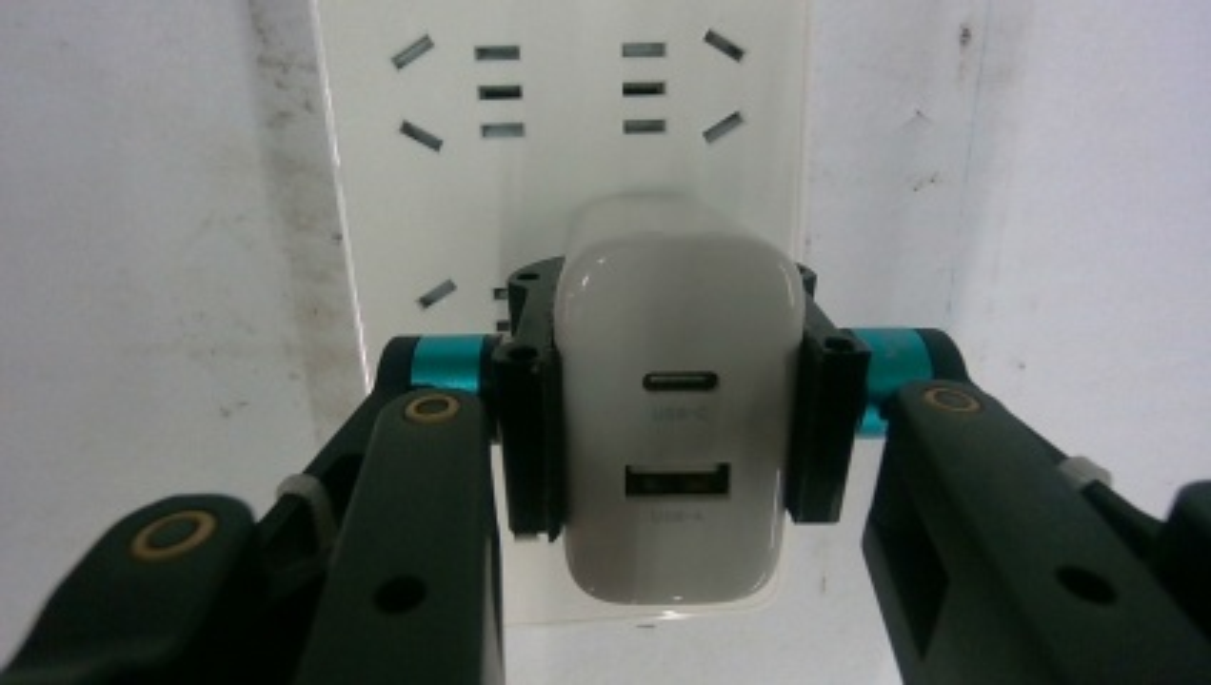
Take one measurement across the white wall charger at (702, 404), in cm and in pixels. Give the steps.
Real size ~ 3.3 cm
Opposite edges: (564, 391), (789, 413)
Size in pixels = sqrt((789 - 564)**2 + (413 - 391)**2) = 226 px
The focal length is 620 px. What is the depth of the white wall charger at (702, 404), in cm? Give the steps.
Depth = focal length * real size / size in pixels = 620 * 3.3 / 226 = 9.1 cm
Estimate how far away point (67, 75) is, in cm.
12.7
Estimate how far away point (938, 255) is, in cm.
14.9
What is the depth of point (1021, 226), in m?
0.148
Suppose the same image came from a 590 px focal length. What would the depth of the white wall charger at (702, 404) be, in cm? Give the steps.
Depth = focal length * real size / size in pixels = 590 * 3.3 / 226 = 8.6 cm
